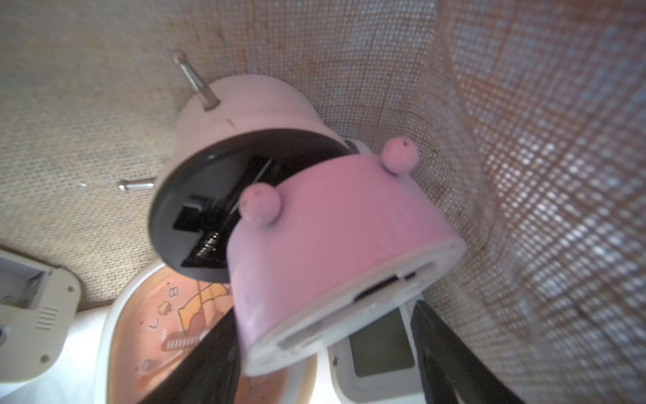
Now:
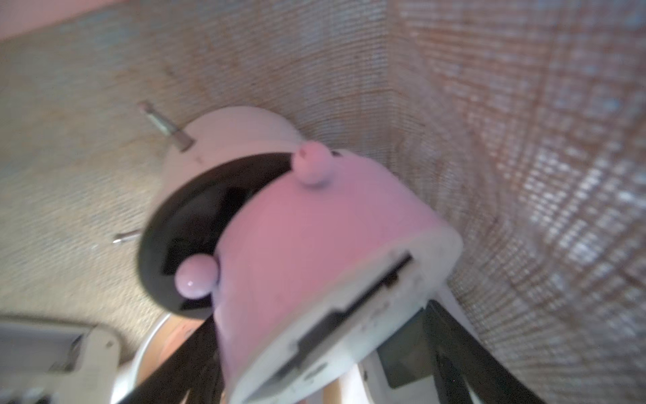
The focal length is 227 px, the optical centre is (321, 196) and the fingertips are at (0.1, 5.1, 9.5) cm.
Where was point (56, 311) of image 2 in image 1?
[20, 242]
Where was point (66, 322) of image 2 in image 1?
[27, 256]
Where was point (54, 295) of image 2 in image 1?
[23, 224]
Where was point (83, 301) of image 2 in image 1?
[53, 238]
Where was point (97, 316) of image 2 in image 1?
[62, 257]
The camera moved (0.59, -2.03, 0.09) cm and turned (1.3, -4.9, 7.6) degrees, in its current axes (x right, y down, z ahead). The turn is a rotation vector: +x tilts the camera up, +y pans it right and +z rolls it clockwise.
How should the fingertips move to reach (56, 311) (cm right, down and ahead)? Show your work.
Same point in image 1: (20, 242)
Lens distortion: small, but non-square pixels can throw off triangulation
Depth ≈ 15.3 cm
Right of the camera ≈ -17.9 cm
Down from the camera ≈ 7.2 cm
From the fingertips = (right, down, depth) - fingertips = (-17.9, 7.2, 15.3) - (0.1, 5.1, 9.5) = (-18.0, 2.1, 5.8) cm
Between the fingers? no
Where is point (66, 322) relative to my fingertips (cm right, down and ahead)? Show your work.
Same point in image 1: (27, 256)
Lens distortion: small, but non-square pixels can throw off triangulation
Depth ≈ 15.8 cm
Right of the camera ≈ -17.8 cm
Down from the camera ≈ 8.2 cm
From the fingertips = (right, down, depth) - fingertips = (-17.8, 8.2, 15.8) - (0.1, 5.1, 9.5) = (-17.9, 3.1, 6.3) cm
Between the fingers? no
